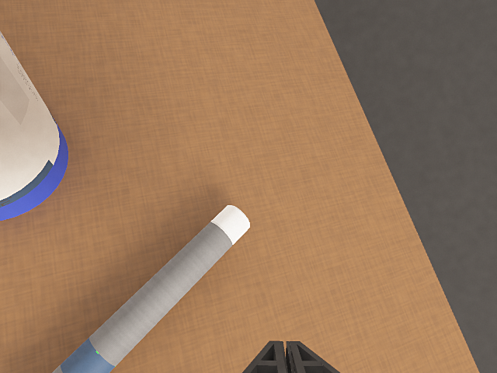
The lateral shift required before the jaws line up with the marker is 50 mm left.
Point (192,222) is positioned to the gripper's left.
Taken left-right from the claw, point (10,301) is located 114 mm left.
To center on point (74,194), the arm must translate left.
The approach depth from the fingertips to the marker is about 36 mm.
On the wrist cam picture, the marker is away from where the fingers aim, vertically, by 4 mm up.
